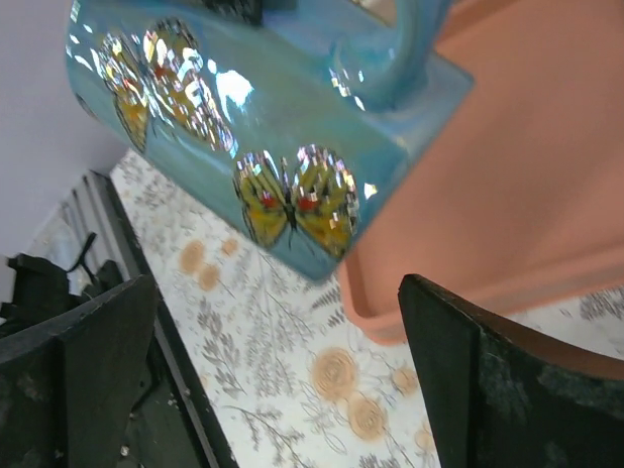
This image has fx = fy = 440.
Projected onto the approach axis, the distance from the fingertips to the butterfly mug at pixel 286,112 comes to 1 cm.
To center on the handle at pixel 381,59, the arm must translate right.
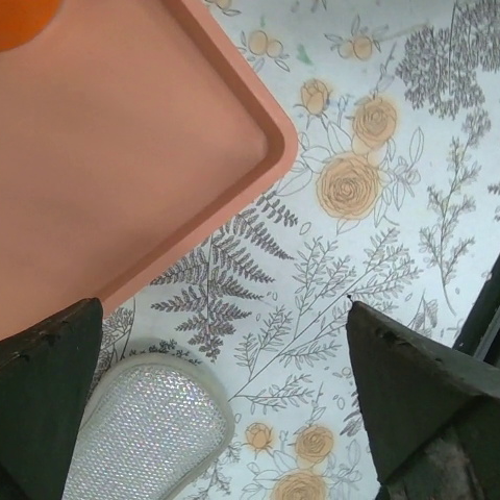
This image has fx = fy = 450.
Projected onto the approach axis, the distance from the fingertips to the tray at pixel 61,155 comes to 11 cm.
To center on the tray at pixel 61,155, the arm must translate left.
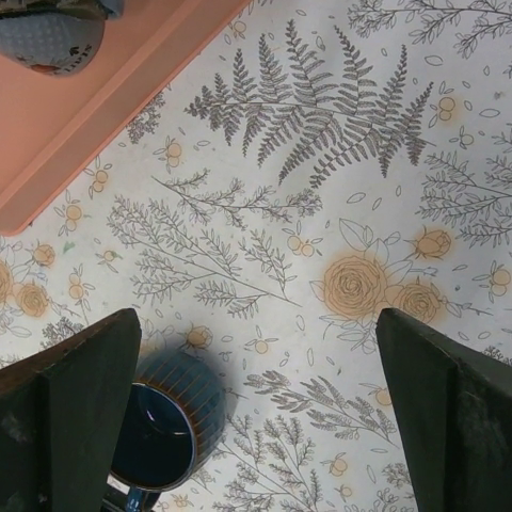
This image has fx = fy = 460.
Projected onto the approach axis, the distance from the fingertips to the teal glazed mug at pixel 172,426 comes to 4 cm.
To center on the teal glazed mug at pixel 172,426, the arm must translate left.
